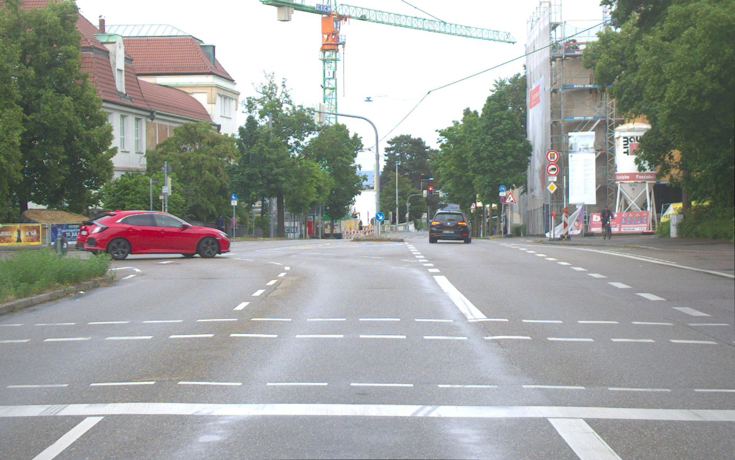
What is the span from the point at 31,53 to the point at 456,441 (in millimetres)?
54642

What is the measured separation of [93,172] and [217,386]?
59.5 m

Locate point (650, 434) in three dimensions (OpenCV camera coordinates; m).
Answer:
(1.90, 1.37, 8.70)

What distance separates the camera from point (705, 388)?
36.2ft

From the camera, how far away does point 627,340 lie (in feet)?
47.9

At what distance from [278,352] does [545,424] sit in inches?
187

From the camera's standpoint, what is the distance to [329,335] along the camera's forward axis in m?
14.9

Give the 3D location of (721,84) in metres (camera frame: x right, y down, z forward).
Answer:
(12.03, -4.69, 44.23)

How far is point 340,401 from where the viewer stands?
10015 millimetres

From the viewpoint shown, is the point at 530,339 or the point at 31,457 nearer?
the point at 31,457

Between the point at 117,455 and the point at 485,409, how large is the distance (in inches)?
118

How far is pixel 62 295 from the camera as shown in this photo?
21.6 m

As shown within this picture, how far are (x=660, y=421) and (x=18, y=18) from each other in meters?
53.2

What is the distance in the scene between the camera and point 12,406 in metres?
9.73

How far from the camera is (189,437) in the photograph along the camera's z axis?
8.40 metres

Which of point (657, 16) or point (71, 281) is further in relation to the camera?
point (657, 16)

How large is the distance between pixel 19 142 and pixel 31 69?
467cm

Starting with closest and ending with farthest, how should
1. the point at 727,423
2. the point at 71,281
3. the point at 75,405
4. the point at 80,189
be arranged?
the point at 727,423, the point at 75,405, the point at 71,281, the point at 80,189

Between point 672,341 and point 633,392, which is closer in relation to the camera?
point 633,392

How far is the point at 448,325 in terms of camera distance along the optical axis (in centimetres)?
1613

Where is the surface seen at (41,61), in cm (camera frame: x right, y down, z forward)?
(-1656, -830, 6707)

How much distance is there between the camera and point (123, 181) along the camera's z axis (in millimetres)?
76376

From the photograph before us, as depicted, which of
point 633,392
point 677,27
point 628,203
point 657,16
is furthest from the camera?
point 628,203
